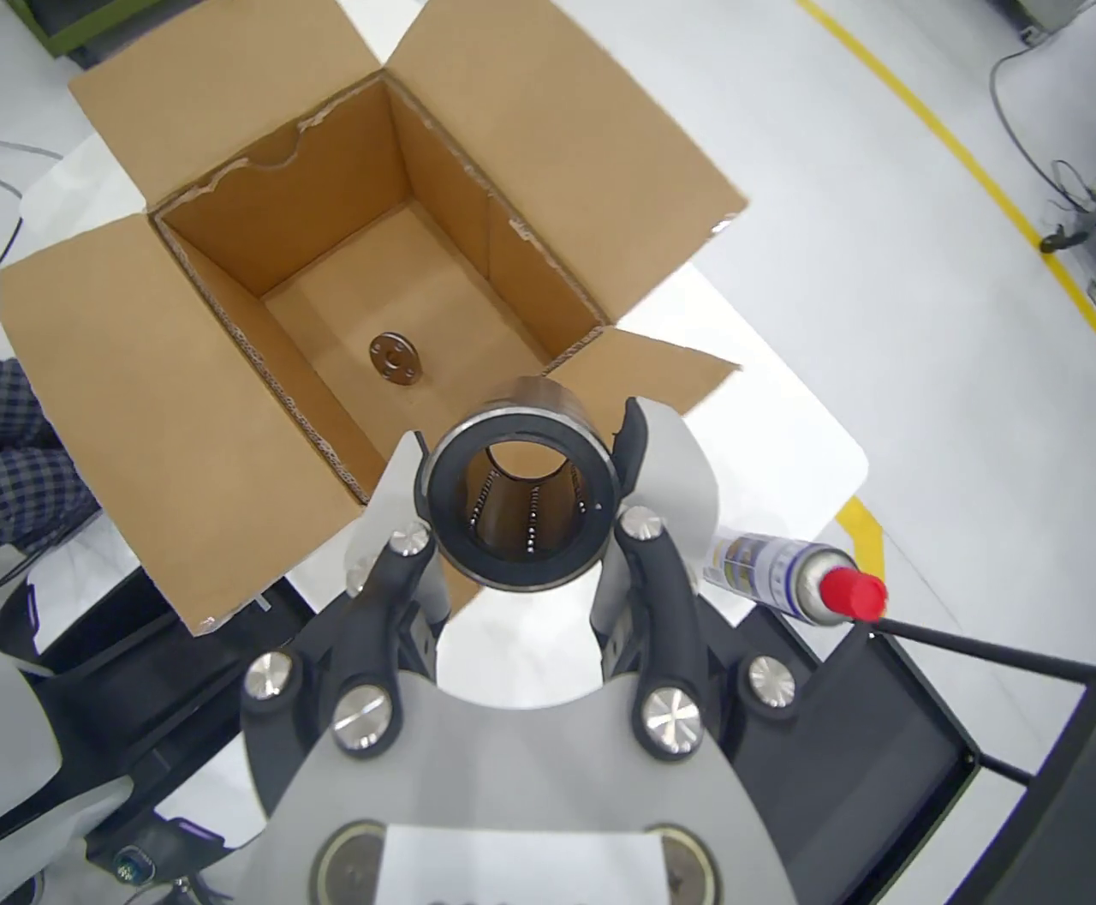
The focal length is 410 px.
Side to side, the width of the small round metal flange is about 2.4 inches.
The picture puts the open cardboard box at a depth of 10.4 inches.
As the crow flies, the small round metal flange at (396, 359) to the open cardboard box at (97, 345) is 9.1 inches.
